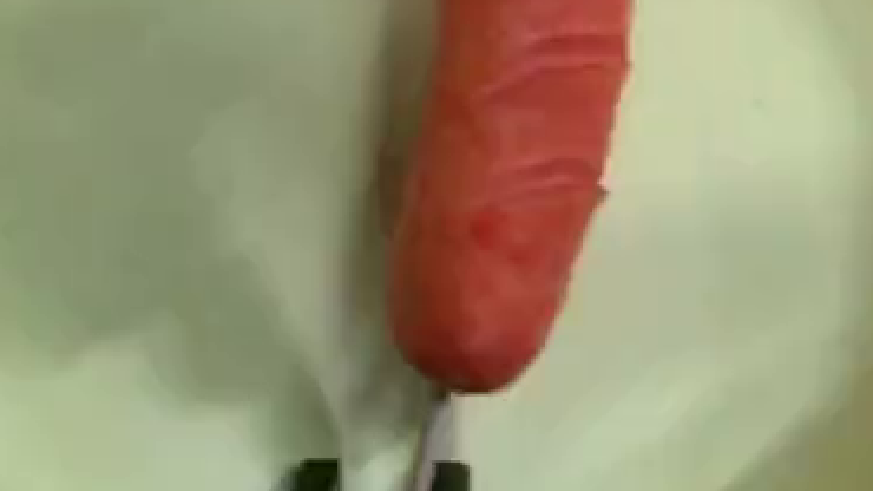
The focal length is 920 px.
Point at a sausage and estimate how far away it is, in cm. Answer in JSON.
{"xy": [527, 24], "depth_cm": 11.4}
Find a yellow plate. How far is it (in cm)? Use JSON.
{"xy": [100, 116], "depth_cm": 13.6}
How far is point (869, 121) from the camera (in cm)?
15.7
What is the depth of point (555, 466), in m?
0.168
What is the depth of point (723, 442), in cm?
17.2
